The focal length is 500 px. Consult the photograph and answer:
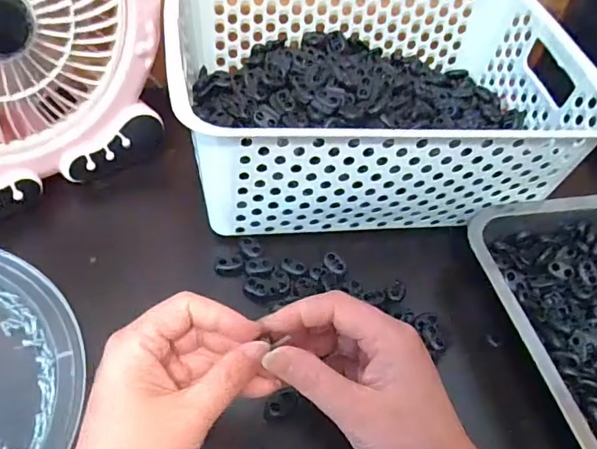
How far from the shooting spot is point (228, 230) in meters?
0.387

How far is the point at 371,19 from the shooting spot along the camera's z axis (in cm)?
50.7

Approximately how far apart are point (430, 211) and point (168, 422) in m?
0.269

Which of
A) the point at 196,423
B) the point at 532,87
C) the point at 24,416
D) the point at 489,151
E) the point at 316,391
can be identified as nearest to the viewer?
the point at 196,423

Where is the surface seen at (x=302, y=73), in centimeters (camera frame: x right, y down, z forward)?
(0.2, -12.6, 44.0)

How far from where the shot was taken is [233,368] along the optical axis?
0.242 meters

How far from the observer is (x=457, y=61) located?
0.549m

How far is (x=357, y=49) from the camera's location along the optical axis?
1.644ft

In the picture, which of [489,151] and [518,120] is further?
[518,120]

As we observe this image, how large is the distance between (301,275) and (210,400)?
0.158 metres

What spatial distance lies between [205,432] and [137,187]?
288 millimetres

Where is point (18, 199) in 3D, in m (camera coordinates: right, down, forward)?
(-0.213, -0.018, 0.379)

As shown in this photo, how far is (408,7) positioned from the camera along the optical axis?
0.507 m

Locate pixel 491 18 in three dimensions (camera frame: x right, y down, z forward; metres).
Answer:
(0.186, -0.196, 0.517)

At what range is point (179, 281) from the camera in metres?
0.486

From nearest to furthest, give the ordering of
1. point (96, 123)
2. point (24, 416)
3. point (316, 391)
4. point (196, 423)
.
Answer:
point (196, 423), point (316, 391), point (24, 416), point (96, 123)

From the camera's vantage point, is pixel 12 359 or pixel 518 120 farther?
pixel 518 120

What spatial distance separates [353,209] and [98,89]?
0.222 m

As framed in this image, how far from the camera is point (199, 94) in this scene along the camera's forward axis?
45.3 cm

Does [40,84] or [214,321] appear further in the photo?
[40,84]

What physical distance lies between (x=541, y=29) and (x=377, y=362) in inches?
14.45

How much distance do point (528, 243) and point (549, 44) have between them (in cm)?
17.7

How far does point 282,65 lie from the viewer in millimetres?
449
